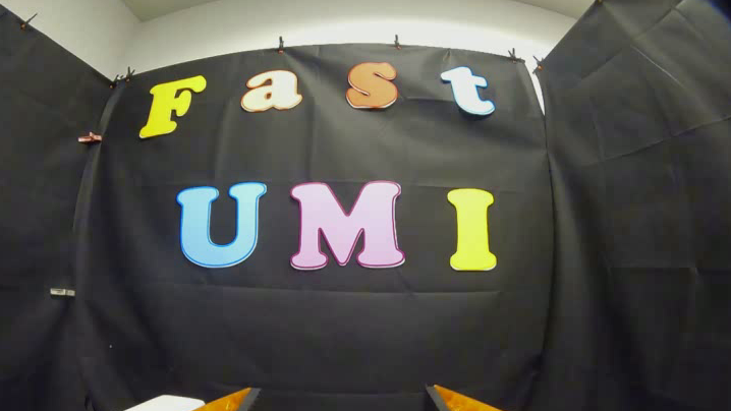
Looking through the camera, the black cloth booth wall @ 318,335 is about 0.89 meters away.
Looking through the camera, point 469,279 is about 0.99 meters away.
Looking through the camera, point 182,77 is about 1.33 meters away.
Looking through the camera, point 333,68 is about 1.32 meters away.
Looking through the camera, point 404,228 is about 1.04 meters away.
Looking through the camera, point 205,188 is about 1.08 meters away.
